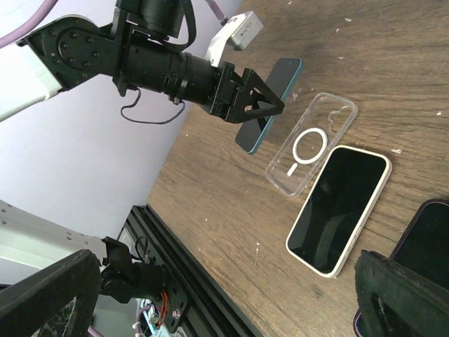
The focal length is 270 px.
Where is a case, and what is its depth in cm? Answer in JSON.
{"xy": [330, 115], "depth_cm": 38.7}
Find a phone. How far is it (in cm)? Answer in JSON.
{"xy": [353, 177], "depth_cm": 31.7}
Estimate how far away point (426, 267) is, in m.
0.24
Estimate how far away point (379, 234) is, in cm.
28.6
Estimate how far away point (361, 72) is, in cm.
37.2
